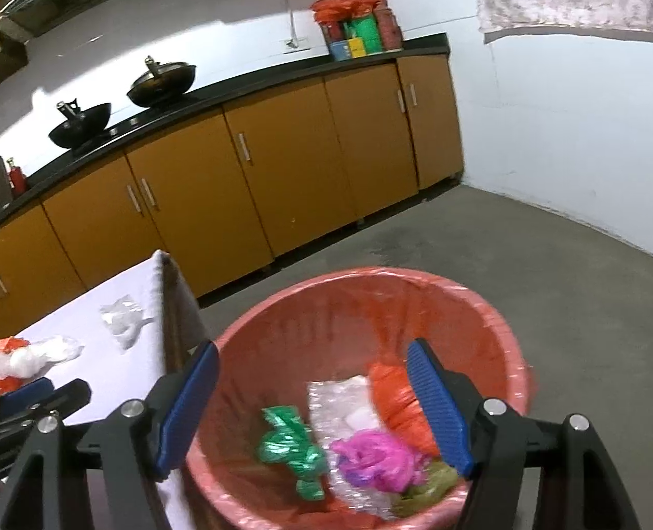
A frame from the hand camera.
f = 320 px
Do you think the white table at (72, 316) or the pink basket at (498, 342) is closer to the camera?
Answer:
the pink basket
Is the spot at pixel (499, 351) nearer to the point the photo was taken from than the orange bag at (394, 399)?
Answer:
yes
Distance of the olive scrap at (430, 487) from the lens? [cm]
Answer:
approx. 24.0 centimeters
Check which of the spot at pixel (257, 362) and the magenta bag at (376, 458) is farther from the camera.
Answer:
the spot at pixel (257, 362)
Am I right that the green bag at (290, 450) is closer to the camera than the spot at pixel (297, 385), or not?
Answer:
yes
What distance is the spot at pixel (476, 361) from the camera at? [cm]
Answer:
approx. 25.7 centimeters
